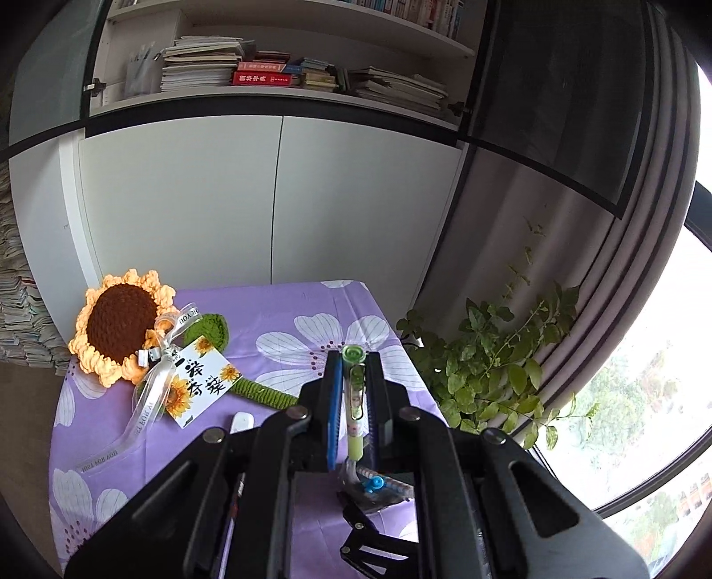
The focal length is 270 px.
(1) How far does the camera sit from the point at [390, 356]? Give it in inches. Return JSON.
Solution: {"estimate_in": 16.9}
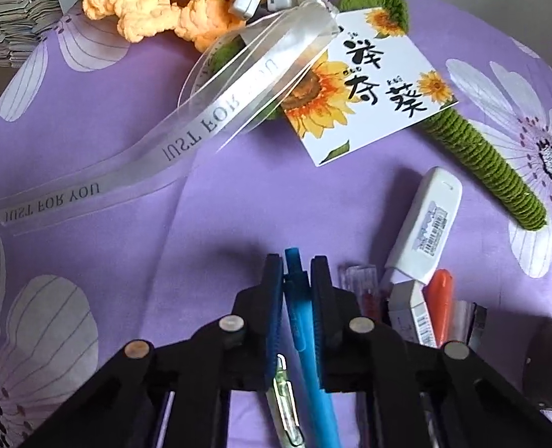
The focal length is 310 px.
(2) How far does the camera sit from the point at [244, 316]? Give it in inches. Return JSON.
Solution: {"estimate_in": 3.5}
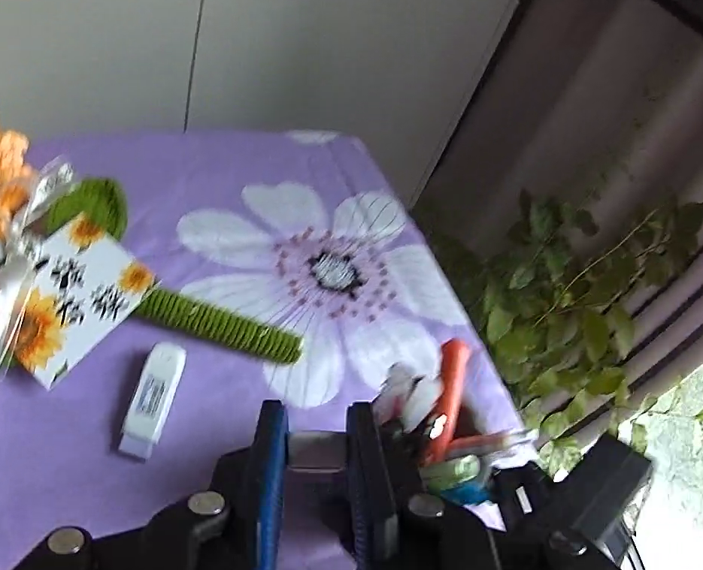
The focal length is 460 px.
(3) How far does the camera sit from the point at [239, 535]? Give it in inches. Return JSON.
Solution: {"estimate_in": 2.8}
